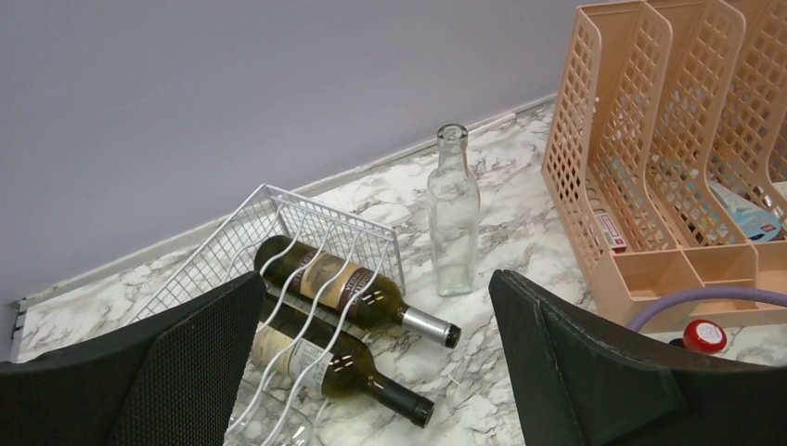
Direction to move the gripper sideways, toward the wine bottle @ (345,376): left.
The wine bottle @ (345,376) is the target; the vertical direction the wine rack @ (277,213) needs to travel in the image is down.
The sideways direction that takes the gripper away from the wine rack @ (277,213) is right.
